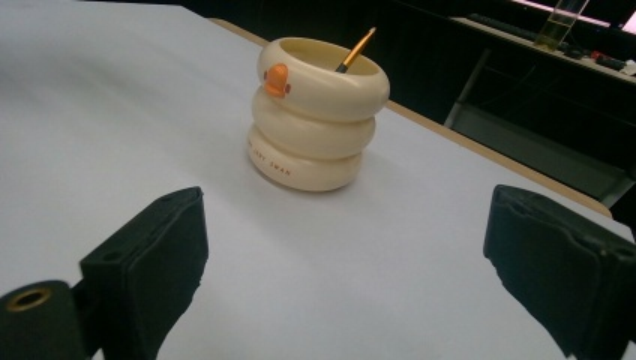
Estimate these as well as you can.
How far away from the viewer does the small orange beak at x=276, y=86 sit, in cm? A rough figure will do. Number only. 22
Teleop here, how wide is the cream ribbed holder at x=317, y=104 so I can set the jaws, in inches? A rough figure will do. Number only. 4
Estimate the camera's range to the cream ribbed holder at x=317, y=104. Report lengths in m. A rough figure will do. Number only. 0.22
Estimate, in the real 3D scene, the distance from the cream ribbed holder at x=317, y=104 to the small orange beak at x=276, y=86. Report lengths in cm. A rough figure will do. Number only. 3
